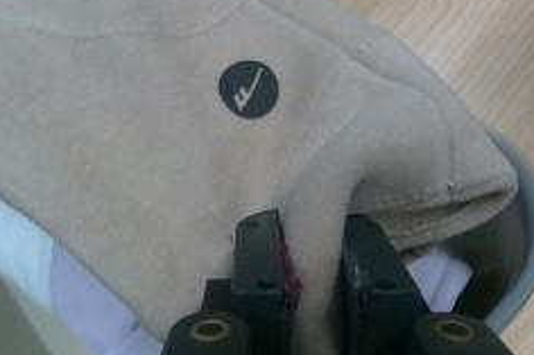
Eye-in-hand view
1. I'd like to know the width of the small round logo.
15 millimeters.
2. How far is the small round logo from me, looking through this camera?
A: 134 millimeters
B: 270 millimeters
C: 545 millimeters
D: 66 millimeters
A
